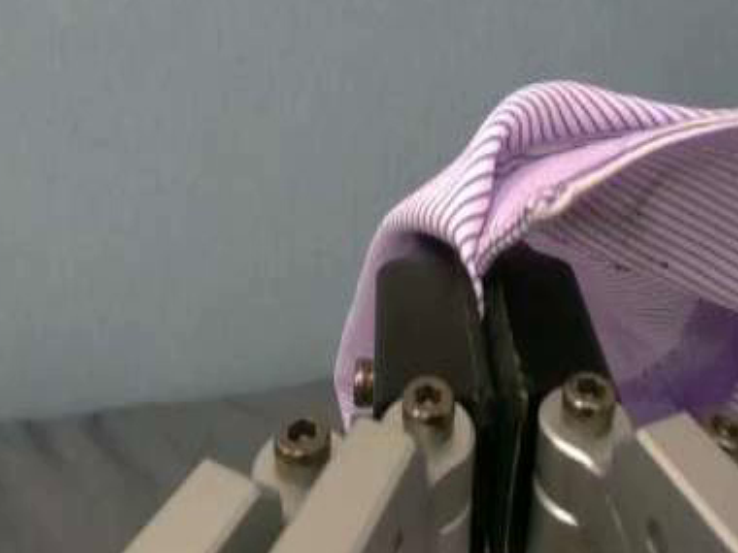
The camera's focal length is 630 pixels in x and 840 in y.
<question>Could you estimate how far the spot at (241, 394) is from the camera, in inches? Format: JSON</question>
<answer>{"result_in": 22.1}</answer>
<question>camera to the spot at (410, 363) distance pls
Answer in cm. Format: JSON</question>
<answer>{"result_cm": 10.4}</answer>
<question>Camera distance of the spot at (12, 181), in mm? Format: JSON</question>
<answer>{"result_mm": 471}</answer>
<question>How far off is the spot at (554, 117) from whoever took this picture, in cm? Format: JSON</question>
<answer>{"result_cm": 12.4}</answer>
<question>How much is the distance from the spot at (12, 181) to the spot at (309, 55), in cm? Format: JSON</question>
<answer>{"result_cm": 22.8}</answer>
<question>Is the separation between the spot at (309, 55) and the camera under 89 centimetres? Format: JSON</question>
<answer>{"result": true}</answer>
